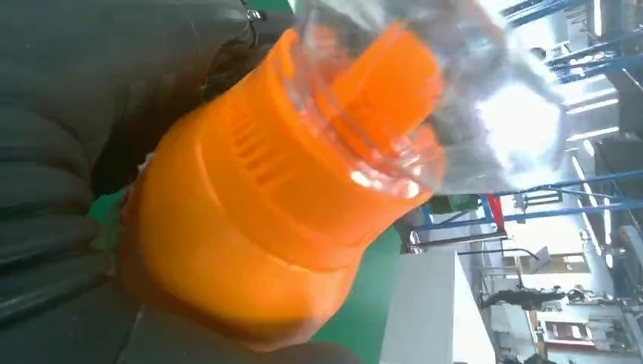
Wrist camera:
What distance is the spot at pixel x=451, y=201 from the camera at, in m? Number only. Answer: 2.77
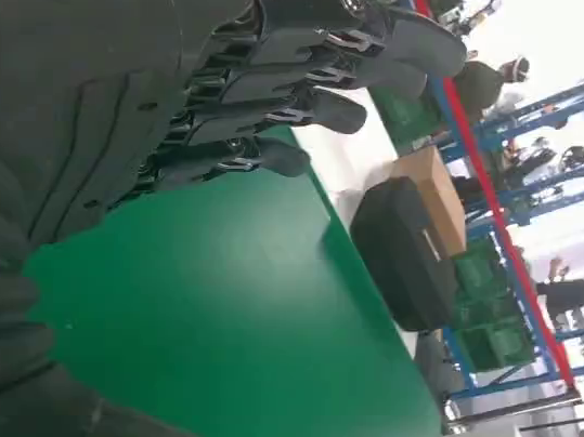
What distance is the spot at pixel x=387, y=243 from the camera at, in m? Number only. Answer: 0.81
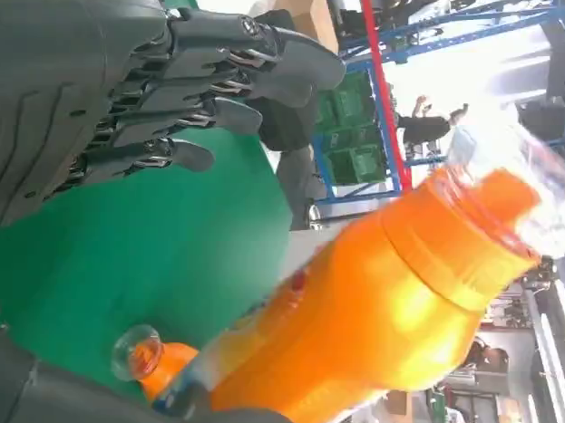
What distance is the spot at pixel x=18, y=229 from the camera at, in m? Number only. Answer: 0.33
